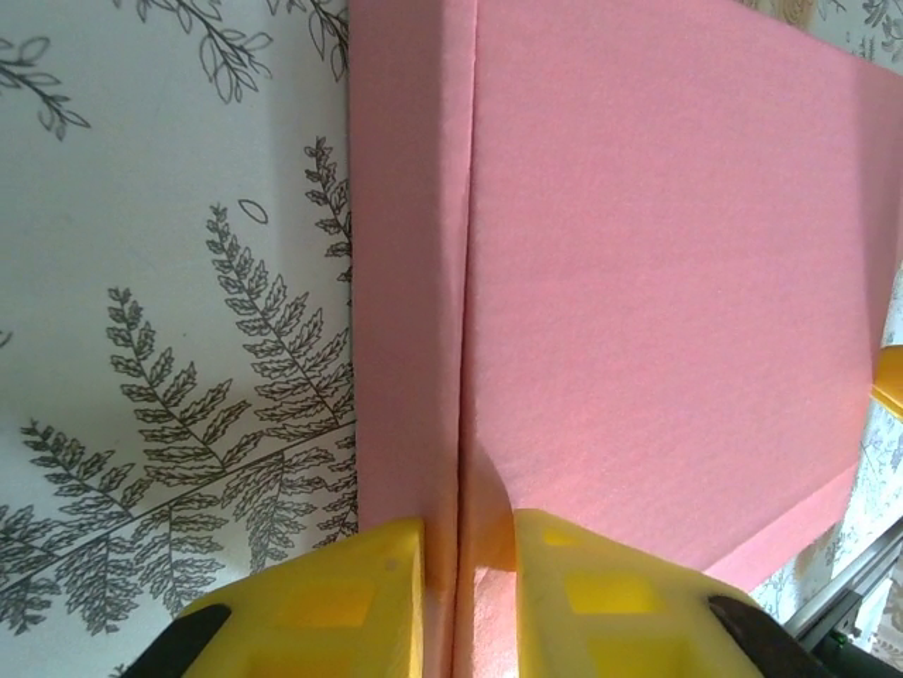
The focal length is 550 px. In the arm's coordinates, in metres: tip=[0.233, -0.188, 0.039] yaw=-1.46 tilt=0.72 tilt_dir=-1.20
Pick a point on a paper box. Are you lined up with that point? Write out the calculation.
Paper box: at (663, 284)
Where the gripper would land, going straight down: (466, 541)
Offset right in the image ≈ 0.052 m
Offset up in the image ≈ 0.039 m
Image right, in the arm's axes = (cos(yaw), sin(yaw)) = (cos(-1.46), sin(-1.46)) = (0.111, -0.994)
Image up, in the arm's axes = (-sin(yaw), cos(yaw)) = (0.994, 0.111)
Move = offset right · image right + offset up · image up = 0.052 · (0.111, -0.994) + 0.039 · (0.994, 0.111) = (0.045, -0.047) m
Goal = tip + move = (0.233, -0.188) + (0.045, -0.047) = (0.278, -0.235) m
Length of the move = √(0.045² + (-0.047)²) = 0.065 m
Lined up (within 0.02 m)? 0.065 ≥ 0.02, so no
